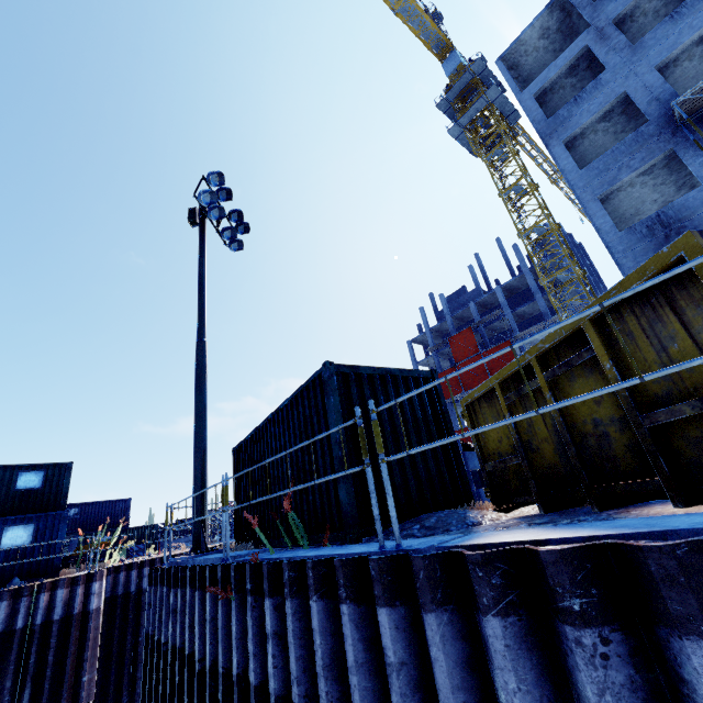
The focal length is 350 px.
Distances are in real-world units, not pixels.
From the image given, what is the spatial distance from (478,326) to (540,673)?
4583 centimetres

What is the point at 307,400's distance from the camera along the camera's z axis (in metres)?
6.13

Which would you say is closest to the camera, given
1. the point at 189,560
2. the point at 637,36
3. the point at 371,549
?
the point at 371,549

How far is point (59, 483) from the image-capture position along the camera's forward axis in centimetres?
1773

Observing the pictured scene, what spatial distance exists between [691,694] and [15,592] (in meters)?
18.3

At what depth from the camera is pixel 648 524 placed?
208 cm

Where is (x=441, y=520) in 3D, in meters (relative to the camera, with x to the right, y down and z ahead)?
(1.16, 2.19, 4.56)

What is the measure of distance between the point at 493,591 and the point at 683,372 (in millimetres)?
2031

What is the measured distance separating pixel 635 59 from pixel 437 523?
895 inches

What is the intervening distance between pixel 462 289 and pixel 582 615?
61.5 metres

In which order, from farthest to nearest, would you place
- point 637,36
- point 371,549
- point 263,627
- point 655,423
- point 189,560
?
point 637,36 → point 189,560 → point 263,627 → point 371,549 → point 655,423

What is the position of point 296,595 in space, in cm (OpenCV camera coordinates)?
(-60, 264, 379)

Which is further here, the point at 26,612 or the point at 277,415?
the point at 26,612

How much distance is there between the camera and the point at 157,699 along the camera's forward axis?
21.9ft

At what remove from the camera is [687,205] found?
45.7ft

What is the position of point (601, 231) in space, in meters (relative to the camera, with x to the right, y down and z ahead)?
(11.47, -5.52, 16.14)

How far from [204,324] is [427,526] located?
896cm

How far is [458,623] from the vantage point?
2416 millimetres

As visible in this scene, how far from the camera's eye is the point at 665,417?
2.62 m

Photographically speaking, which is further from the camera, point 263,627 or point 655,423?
point 263,627

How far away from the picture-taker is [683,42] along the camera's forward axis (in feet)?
48.5

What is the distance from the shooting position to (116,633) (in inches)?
632

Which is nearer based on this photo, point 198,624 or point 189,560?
point 198,624
